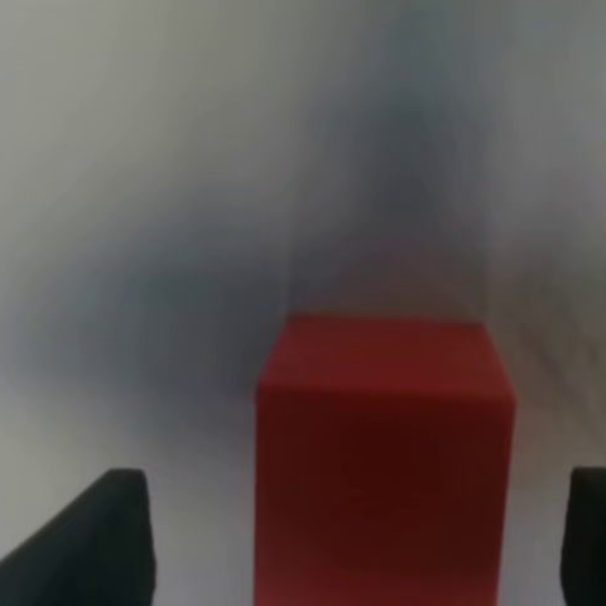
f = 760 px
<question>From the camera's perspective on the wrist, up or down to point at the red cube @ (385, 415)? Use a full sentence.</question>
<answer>As shown by the wrist cam, the gripper reaches the red cube @ (385, 415) in aim by moving up.</answer>
